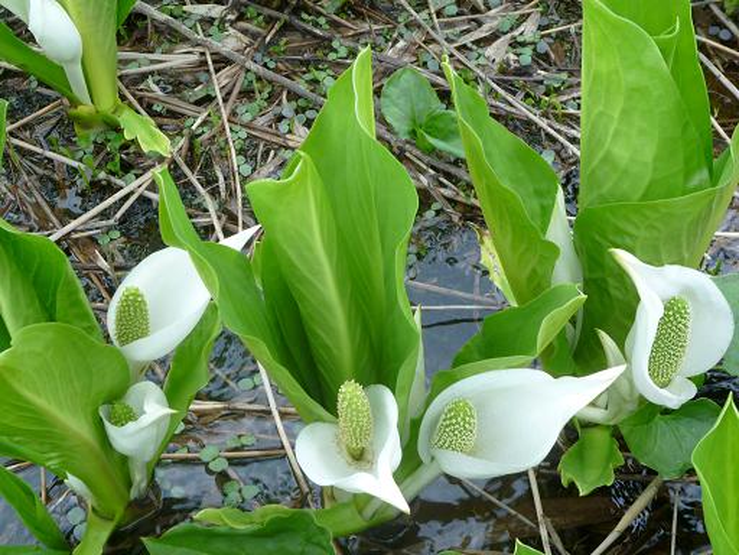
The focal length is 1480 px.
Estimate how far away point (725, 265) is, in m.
1.653
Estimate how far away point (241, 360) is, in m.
1.570
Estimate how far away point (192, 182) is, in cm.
177.2
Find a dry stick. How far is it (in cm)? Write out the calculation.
Location: (227, 136)
Endpoints: (199, 23), (243, 227)
Size in the image = √((243 - 199)² + (227 - 23)²) = 209 px
Physical size ≈ 24.7 cm
Depth = focal length · physical size / size in the image = 1480 · 24.7 / 209 = 174.9 cm
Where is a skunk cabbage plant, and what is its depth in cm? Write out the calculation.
Location: (321, 262)
Endpoints: (312, 421), (364, 51)
Size in the image = √((364 - 312)² + (421 - 51)²) = 374 px
Physical size ≈ 30.3 cm
Depth = focal length · physical size / size in the image = 1480 · 30.3 / 374 = 119.9 cm
